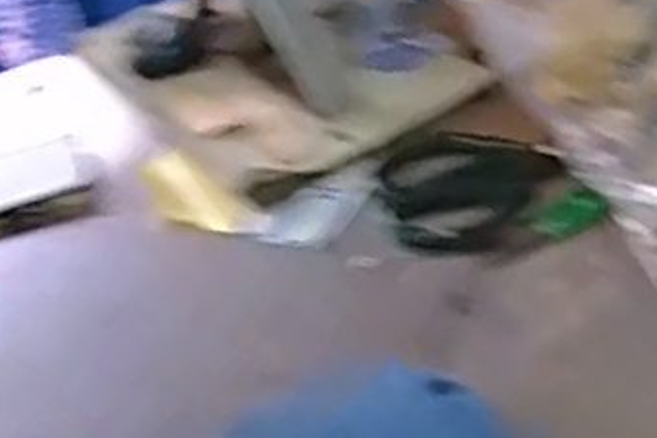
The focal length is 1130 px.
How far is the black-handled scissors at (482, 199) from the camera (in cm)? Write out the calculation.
Edges: (377, 176), (565, 176)
Physical size parallel to the image plane ≈ 12.2 cm
Size in pixels = 565 - 377 = 188 px
Depth = focal length × physical size / size in pixels = 1130 × 12.2 / 188 = 73.3 cm
